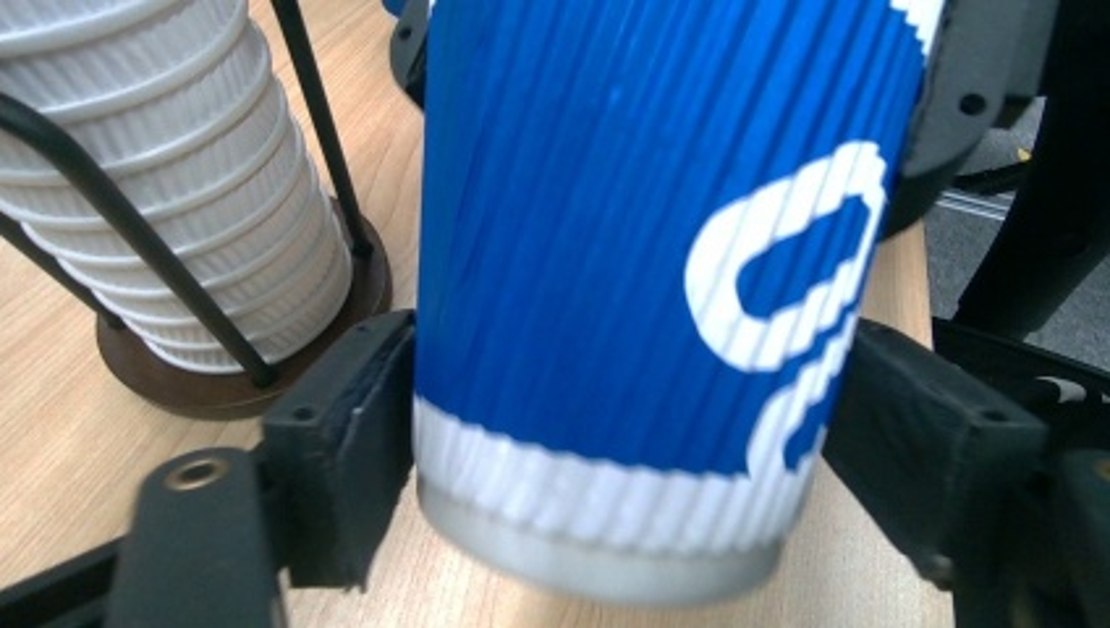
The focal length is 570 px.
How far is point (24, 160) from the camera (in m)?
0.123
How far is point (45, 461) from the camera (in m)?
0.192
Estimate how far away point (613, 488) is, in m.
0.065
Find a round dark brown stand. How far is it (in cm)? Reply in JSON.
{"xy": [197, 396], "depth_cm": 19.6}
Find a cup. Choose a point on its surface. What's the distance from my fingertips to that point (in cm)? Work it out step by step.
Where the fingertips would meet: pixel (604, 351), depth: about 11.4 cm
Cup: pixel (663, 139), depth: about 5.5 cm
Ahead = object depth - fingertip depth = 5.5 - 11.4 = -5.9 cm
Right of the fingertips: about 0.1 cm
Down from the fingertips: about -2.4 cm
Total distance = sqrt(ahead^2 + right^2 + down^2) = sqrt((-5.9)^2 + 0.1^2 + (-2.4)^2) = 6.4 cm
